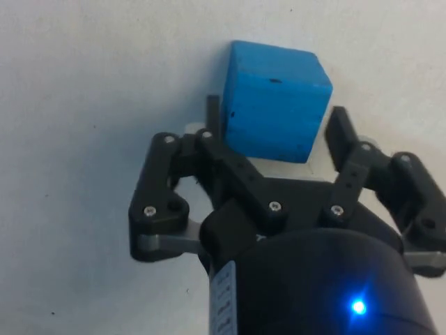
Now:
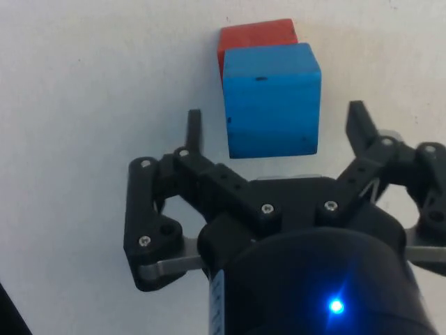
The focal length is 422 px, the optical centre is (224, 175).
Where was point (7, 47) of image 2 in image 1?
out of view
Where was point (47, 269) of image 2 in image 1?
out of view
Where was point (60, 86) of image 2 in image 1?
out of view
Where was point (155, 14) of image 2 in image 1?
out of view
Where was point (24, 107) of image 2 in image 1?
out of view
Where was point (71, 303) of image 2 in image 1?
out of view
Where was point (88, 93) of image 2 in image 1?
out of view
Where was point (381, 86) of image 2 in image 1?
out of view
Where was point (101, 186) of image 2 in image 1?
out of view
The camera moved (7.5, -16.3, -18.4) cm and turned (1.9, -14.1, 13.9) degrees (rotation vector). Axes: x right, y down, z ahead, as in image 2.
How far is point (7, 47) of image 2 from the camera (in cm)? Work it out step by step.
Same point in image 1: out of view, so can't triangulate
Estimated depth ≈ 31.9 cm
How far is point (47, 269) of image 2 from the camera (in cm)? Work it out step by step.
Same point in image 1: out of view, so can't triangulate
Estimated depth ≈ 45.6 cm
